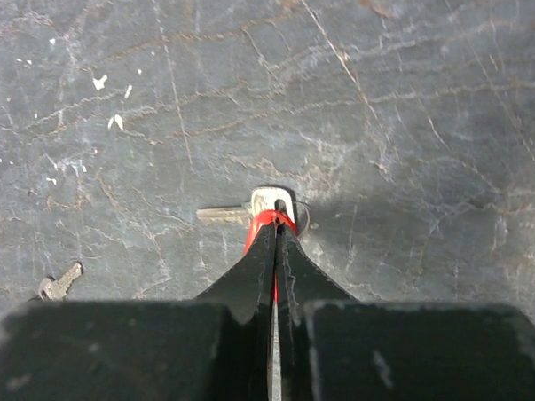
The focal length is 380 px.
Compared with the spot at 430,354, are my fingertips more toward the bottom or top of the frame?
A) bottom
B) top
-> B)
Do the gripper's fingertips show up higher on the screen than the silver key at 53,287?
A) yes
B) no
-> A)
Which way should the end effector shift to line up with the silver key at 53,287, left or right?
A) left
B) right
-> A)
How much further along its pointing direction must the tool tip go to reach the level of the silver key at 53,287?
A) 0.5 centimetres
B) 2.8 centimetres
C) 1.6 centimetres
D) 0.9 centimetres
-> B)
